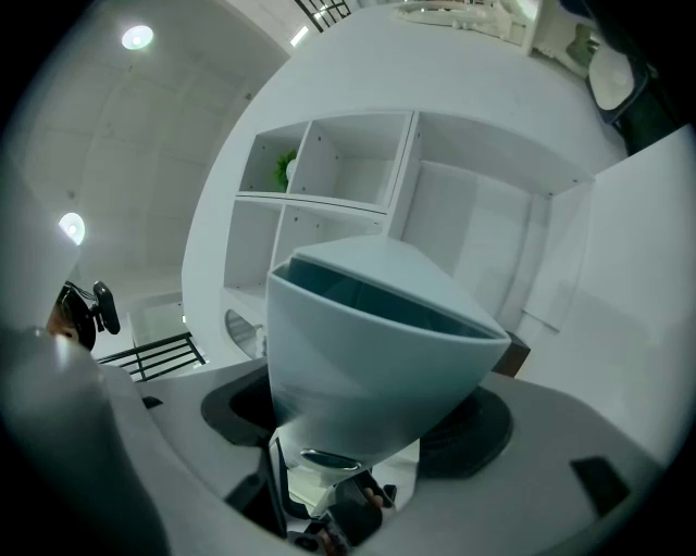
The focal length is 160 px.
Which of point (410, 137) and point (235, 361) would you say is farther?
point (235, 361)

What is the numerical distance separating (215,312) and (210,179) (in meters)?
1.26

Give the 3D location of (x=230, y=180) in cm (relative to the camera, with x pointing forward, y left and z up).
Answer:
(97.7, 90.9, 72.6)

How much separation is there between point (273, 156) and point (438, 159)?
678mm

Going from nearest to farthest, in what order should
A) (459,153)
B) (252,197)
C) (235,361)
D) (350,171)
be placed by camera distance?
(459,153) → (252,197) → (350,171) → (235,361)

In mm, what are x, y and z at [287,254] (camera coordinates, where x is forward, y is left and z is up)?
(532, 211, 74)

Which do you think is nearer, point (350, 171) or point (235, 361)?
point (350, 171)

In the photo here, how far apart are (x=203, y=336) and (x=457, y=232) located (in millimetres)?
2391

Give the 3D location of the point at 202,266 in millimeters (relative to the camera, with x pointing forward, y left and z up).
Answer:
(1257, 1403, 94)

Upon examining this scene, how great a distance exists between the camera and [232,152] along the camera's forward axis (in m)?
0.98

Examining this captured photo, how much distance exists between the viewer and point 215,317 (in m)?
1.22

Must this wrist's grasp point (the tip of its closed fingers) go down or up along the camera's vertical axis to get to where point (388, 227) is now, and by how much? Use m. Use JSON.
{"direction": "up", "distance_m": 0.159}

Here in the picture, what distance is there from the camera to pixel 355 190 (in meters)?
0.60

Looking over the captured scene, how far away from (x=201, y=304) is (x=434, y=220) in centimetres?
207.0

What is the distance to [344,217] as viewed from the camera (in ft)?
1.53

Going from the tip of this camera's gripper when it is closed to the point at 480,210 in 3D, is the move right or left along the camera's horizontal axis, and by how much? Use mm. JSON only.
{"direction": "right", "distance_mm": 440}

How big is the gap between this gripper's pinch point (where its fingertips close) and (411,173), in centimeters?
46.5

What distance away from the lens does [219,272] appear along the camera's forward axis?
1.10 meters

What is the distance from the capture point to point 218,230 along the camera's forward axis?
1.08m

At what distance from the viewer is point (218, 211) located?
3.513ft

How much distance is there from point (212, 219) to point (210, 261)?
35.5 cm

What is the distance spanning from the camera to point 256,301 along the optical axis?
615 mm

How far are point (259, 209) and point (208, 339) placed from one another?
1669mm

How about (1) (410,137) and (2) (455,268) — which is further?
(2) (455,268)

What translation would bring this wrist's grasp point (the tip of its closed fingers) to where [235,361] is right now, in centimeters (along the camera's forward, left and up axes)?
(106.0, 99.0, -68.4)

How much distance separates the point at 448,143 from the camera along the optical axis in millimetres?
369

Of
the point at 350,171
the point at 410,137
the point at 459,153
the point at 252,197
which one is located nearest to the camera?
the point at 410,137
